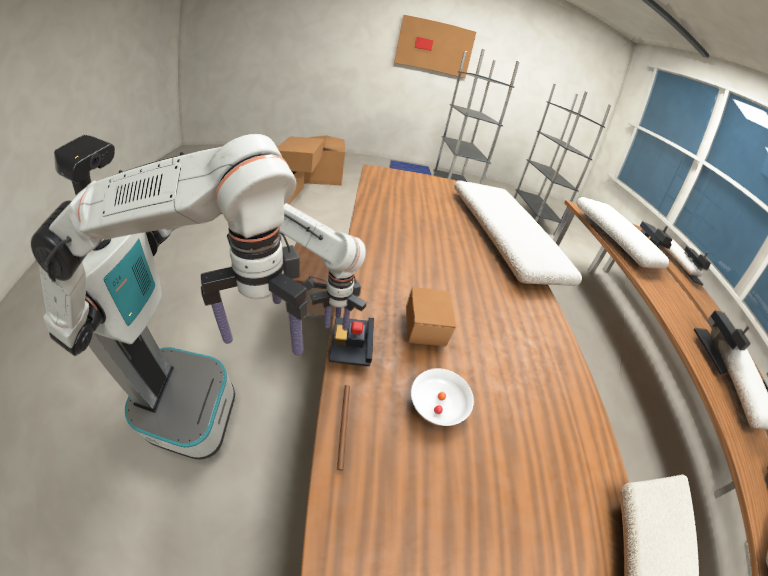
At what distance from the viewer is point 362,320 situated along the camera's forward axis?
0.974 meters

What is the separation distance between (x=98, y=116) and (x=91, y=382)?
3417 millimetres

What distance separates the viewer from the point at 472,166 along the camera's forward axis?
190.85 inches

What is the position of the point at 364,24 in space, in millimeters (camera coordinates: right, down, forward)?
(-285, -3849, 3311)

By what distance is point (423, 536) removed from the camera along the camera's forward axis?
1.765 ft

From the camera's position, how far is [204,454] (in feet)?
3.622

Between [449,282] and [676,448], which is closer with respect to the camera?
[449,282]

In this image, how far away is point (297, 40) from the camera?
343.2 cm

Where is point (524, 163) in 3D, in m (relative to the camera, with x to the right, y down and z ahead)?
(2.489, -2.205, 4.735)

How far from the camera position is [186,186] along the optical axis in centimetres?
26.8

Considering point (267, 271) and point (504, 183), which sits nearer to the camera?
point (267, 271)

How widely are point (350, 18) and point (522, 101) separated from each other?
2.986 metres

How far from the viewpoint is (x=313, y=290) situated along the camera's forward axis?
1899 mm

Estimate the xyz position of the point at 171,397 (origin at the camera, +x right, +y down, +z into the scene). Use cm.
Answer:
(-99.3, 51.2, 113.0)

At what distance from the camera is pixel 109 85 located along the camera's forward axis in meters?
2.169

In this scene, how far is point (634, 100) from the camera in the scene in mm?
3239

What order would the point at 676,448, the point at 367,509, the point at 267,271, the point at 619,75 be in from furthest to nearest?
the point at 619,75
the point at 676,448
the point at 367,509
the point at 267,271

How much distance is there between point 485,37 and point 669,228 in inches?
151.62

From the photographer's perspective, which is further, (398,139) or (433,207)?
(398,139)

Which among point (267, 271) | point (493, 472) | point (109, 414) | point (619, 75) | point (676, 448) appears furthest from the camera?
point (619, 75)

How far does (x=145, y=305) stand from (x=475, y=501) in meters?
1.108

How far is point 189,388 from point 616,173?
596.5cm

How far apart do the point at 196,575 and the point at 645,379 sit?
11.412 ft
